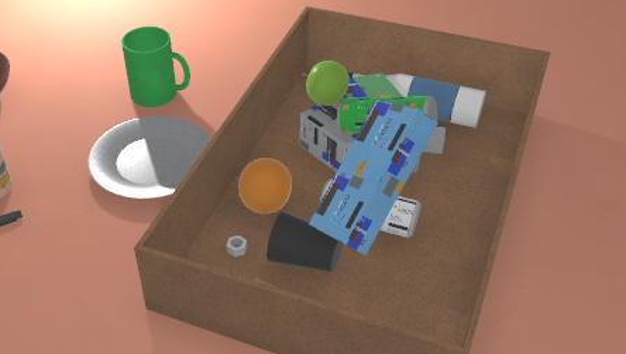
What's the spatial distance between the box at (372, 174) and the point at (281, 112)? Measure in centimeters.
40.1 cm.
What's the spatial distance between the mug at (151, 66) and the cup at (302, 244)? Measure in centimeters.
44.9 cm.
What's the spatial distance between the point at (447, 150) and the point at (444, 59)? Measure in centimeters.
16.1 cm.
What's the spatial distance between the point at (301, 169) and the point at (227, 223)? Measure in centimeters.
15.9 cm.
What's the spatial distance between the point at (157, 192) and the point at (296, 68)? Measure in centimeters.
36.0 cm.
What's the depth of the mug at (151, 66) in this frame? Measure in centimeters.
123.4 cm.
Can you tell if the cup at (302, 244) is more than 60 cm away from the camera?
Yes.
